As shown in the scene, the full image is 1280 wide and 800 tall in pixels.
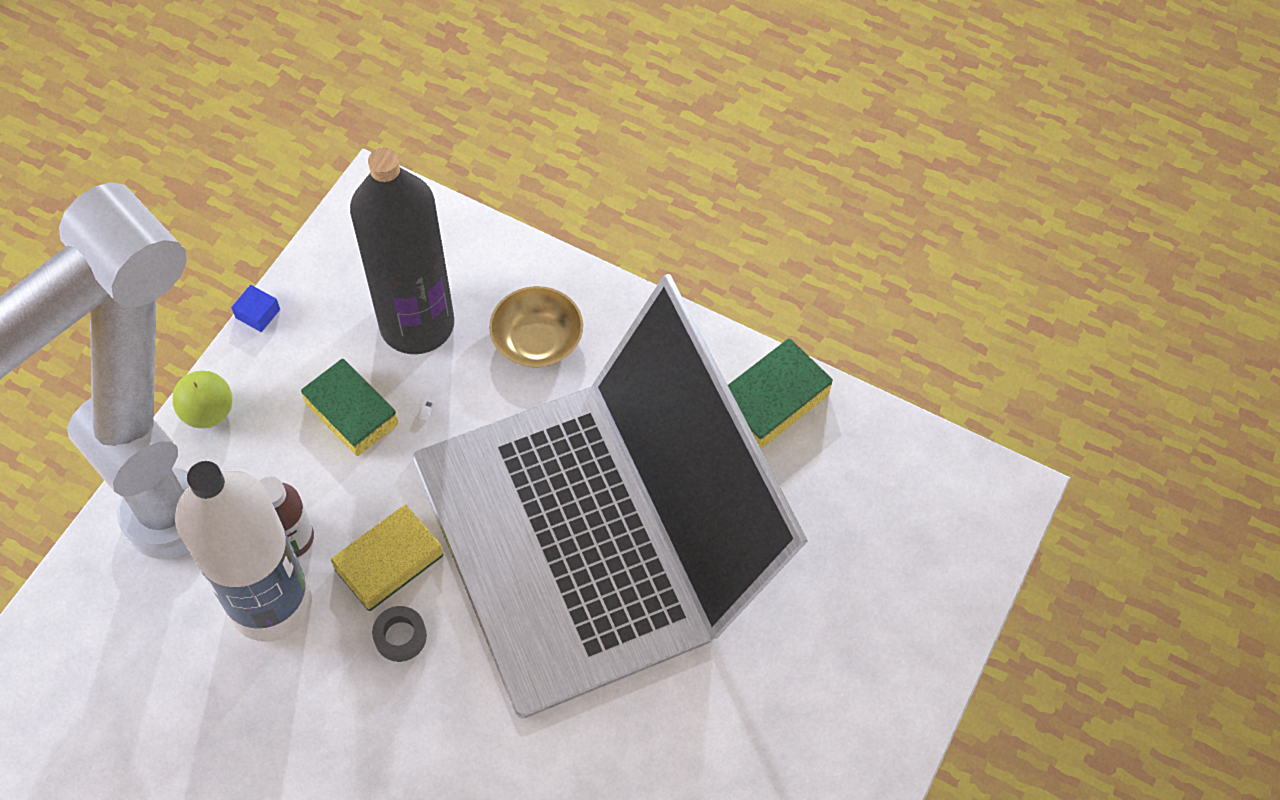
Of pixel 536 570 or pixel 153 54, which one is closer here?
pixel 536 570

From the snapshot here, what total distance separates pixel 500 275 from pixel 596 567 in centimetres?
39.3

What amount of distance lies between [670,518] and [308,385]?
0.432 metres

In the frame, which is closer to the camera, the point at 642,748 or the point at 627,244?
the point at 642,748

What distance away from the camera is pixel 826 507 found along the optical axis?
174.2 cm

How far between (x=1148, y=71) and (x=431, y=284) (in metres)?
1.808

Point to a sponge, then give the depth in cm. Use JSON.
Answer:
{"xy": [350, 407], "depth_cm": 175.4}

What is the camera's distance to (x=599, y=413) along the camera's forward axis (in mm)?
1778

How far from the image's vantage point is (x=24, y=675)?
1637 mm

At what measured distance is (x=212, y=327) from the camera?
2694 millimetres

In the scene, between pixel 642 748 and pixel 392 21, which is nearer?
pixel 642 748

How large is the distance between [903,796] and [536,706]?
0.381 metres

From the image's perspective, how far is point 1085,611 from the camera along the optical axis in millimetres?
2479

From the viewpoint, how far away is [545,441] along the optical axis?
176.0 cm

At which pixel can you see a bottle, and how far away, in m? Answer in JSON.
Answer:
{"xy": [243, 551], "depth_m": 1.460}

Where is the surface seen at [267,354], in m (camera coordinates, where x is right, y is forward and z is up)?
(-0.427, 1.821, 0.052)

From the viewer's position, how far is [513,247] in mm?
1895

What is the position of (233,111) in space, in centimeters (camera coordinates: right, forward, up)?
(-74.5, 291.0, 52.9)

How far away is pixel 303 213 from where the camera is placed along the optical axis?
280.7 cm
